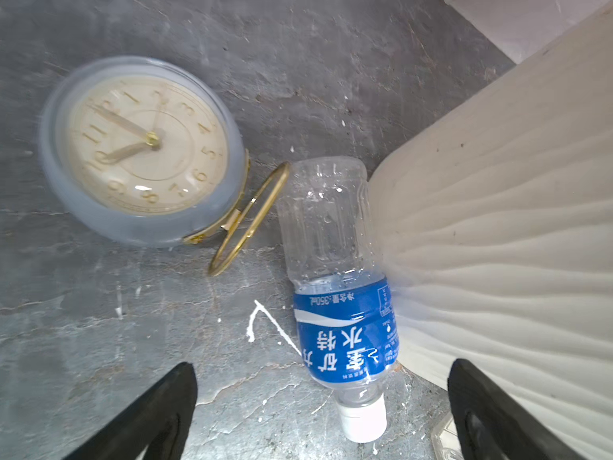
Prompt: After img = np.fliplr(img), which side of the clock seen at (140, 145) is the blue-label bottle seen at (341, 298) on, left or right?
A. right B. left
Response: B

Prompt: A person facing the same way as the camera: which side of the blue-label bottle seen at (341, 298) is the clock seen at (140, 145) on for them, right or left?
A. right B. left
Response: B

